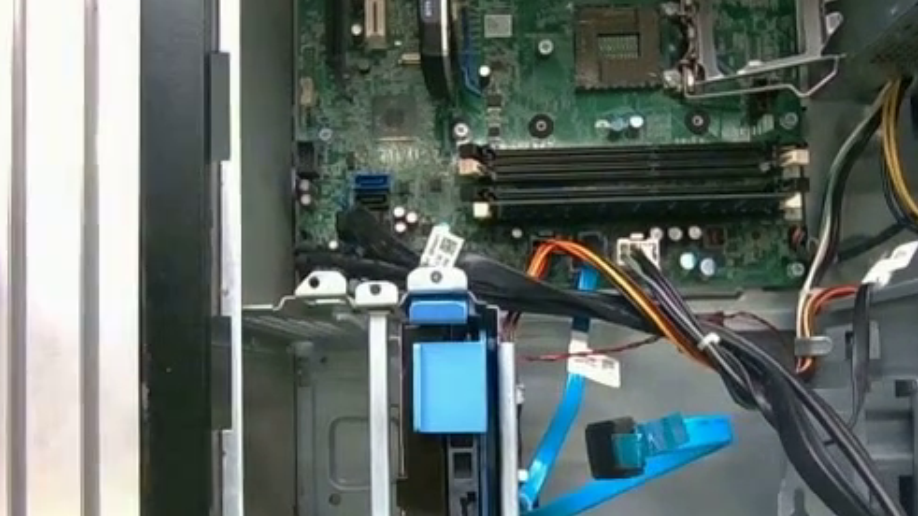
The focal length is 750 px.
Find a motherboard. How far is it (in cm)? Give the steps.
Position in the image: (498, 43)
Edge pixels: (296, 94), (799, 94)
Span in pixels = 799 - 296 = 503 px
True span ≈ 24.2 cm
Distance from the camera = focal length · true span / span in pixels = 750 · 24.2 / 503 = 36.1 cm
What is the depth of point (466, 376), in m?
0.215
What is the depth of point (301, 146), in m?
0.356
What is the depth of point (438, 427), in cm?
21.4
